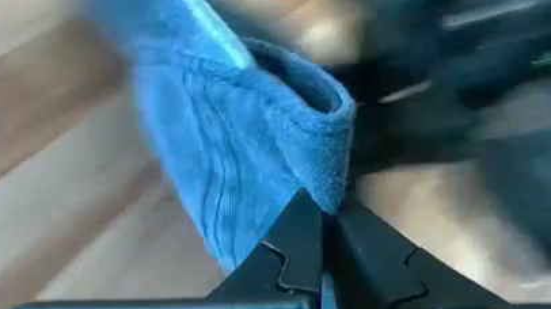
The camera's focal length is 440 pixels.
Query: Looking at this photo, what's the depth of the surface at (3, 227)?
Result: 17.5 centimeters
Query: Report the depth value at the surface at (124, 159).
Result: 20.9 centimeters
Query: Determine the additional camera distance of the surface at (439, 213) over the surface at (2, 81).
Result: 11.9 centimeters
Query: distance the surface at (439, 213) and the surface at (118, 243)
Result: 22.0 centimeters
Query: Give me the range from the camera to the surface at (57, 81).
Result: 20.6 centimeters
Query: What is the depth value of the surface at (118, 243)?
Result: 19.5 centimeters
Query: How far back from the lens is the surface at (23, 147)?
Result: 18.9 centimeters
